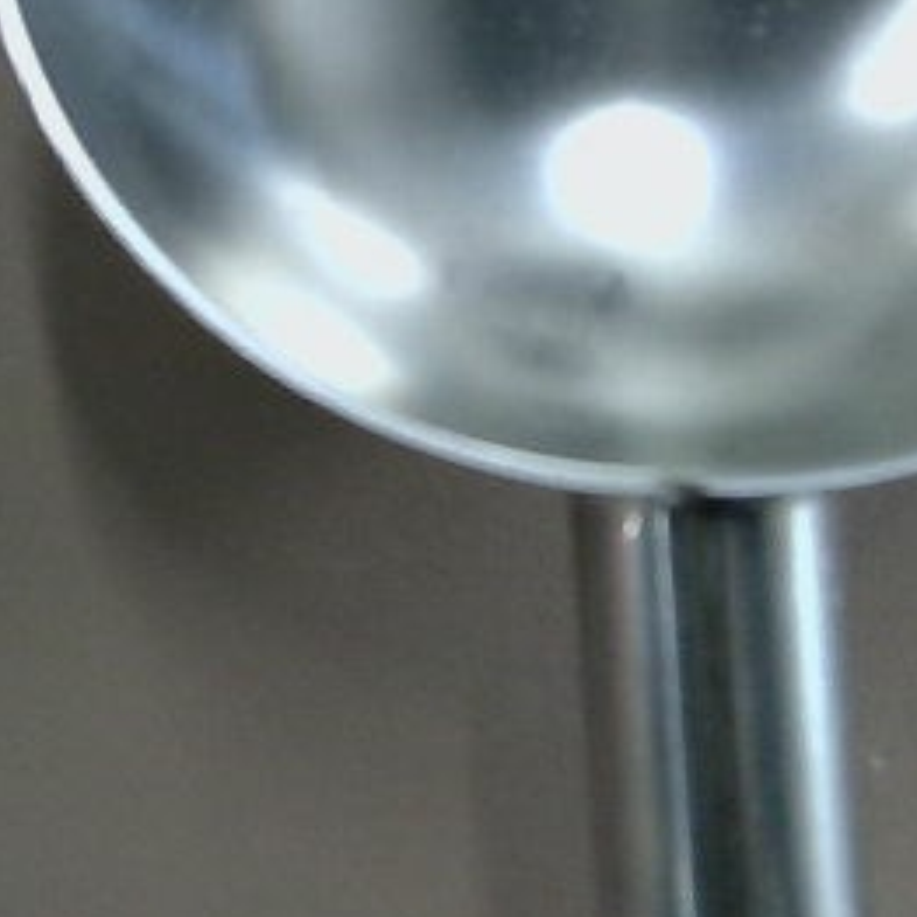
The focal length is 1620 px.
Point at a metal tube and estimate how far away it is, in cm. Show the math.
Location: (715, 680)
Edge pixels: (595, 840), (850, 822)
Span in the image = √((850 - 595)² + (840 - 822)²) = 256 px
Physical span ≈ 2.0 cm
Depth = focal length × physical span / span in the image = 1620 × 2.0 / 256 = 12.7 cm
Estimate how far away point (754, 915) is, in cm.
12.8
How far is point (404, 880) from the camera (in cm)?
16.1
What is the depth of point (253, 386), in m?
0.156
